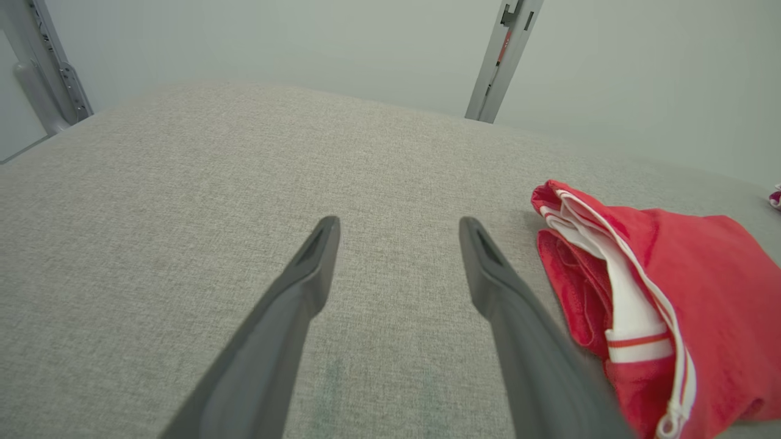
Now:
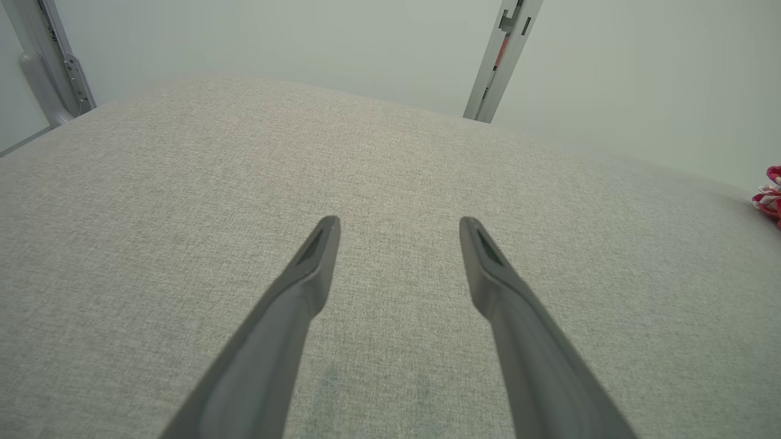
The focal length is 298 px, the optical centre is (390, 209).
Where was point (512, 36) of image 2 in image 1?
[514, 31]
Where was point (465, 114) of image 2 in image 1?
[467, 114]
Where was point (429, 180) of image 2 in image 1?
[429, 189]
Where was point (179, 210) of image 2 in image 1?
[161, 230]
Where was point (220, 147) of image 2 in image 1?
[208, 160]
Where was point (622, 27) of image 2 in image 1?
[629, 19]
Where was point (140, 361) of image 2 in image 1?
[116, 404]
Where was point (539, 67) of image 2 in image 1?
[543, 63]
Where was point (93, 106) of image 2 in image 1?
[89, 114]
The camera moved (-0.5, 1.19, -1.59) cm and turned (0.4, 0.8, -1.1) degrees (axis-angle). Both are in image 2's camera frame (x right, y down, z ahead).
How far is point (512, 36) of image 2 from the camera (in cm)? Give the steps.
Match in image 1: (514, 31)
Lens distortion: small
Without the rotation = (514, 31) rotated by (-0.4, -0.8, 1.1) degrees = (512, 37)
Parallax in y = 37 − 36 = 1 px, too small to triangulate
Depth by eye ≈ 63.2 cm
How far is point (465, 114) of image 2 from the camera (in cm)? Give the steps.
Match in image 1: (467, 114)
Lens distortion: small
Without the rotation = (467, 114) rotated by (-0.4, -0.8, 1.1) degrees = (464, 118)
Parallax in y = 118 − 114 = 4 px, too small to triangulate
Depth by eye ≈ 74.8 cm
